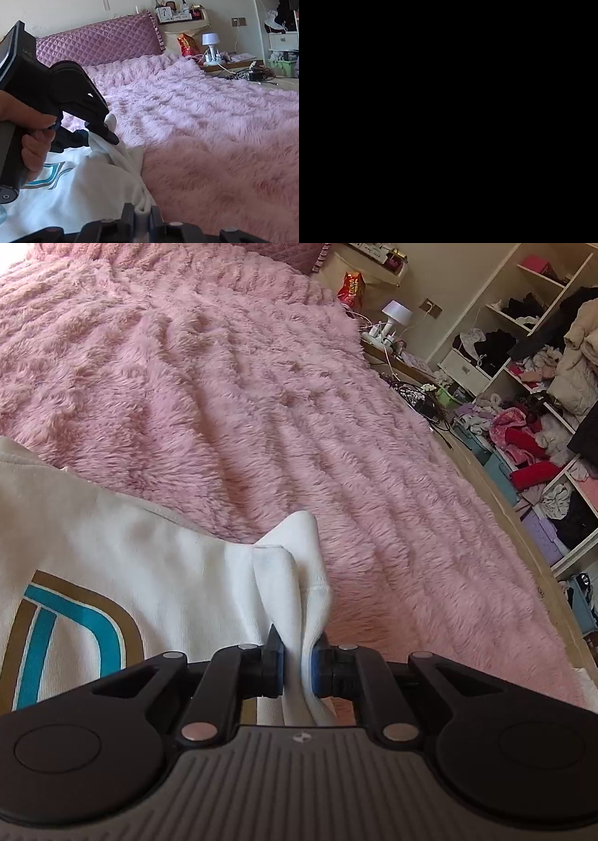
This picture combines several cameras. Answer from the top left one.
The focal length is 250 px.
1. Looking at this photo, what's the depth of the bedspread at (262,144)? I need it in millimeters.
It's about 322 millimeters away.
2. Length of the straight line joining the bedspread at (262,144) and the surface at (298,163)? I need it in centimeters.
Best guess: 7.7 centimeters.
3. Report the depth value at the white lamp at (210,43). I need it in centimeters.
Depth: 145.8 centimeters.
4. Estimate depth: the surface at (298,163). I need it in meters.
Maybe 0.248 meters.
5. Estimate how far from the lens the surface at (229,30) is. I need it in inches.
Roughly 92.7 inches from the viewpoint.
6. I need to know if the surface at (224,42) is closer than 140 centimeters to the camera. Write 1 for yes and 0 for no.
0
